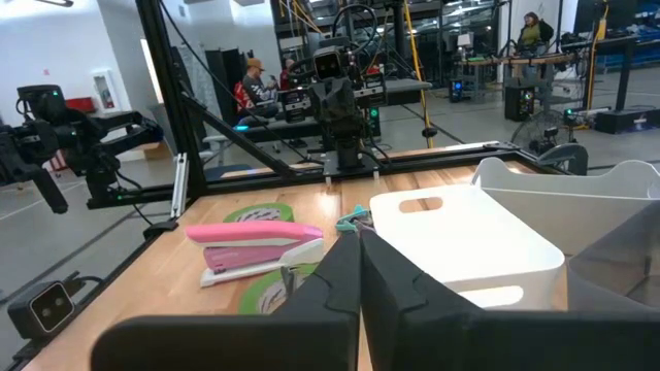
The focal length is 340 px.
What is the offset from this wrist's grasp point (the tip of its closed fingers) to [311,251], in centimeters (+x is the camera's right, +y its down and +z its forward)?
(-3.1, 6.7, 33.4)

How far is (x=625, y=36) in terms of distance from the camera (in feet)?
11.38

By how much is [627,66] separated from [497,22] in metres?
1.89

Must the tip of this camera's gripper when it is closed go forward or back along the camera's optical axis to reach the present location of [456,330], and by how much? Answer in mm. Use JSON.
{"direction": "back", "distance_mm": 67}

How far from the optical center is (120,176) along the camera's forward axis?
2.744 ft

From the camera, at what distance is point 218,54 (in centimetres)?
476.7

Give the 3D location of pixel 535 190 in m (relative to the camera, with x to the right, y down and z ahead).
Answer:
(0.313, 0.004, 0.500)

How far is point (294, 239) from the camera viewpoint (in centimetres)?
43.4

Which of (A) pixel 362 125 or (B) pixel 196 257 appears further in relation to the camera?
(A) pixel 362 125

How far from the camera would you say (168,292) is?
1.413 ft

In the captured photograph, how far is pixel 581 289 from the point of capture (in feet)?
0.80

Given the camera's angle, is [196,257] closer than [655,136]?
Yes

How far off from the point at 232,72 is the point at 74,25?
2054mm

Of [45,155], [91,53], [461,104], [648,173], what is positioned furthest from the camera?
[461,104]

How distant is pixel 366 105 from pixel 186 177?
1.400 feet

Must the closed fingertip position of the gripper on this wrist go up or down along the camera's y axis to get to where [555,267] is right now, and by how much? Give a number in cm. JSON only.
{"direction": "down", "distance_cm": 4.2}

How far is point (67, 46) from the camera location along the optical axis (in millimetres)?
4417

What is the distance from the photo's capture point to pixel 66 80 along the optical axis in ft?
14.90

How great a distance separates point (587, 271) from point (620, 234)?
0.07 m

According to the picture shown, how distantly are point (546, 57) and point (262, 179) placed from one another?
15.761 ft

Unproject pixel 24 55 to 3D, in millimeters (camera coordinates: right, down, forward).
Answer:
(-3937, -1721, 4315)

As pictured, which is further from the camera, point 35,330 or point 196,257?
point 196,257

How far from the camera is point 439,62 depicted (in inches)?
205.02

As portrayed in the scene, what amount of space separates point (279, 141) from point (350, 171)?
60.6 centimetres

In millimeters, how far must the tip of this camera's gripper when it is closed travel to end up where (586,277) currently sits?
256

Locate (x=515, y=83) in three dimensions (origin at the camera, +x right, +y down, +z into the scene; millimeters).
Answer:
(2506, -1385, 4440)

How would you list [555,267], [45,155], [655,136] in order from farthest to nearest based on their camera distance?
1. [655,136]
2. [45,155]
3. [555,267]
